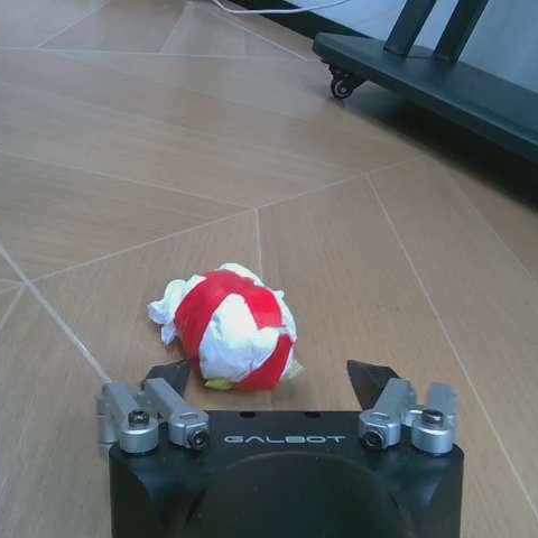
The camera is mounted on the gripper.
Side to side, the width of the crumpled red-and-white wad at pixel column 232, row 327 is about 7 centimeters.
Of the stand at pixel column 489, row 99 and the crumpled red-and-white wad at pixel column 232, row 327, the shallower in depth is the crumpled red-and-white wad.
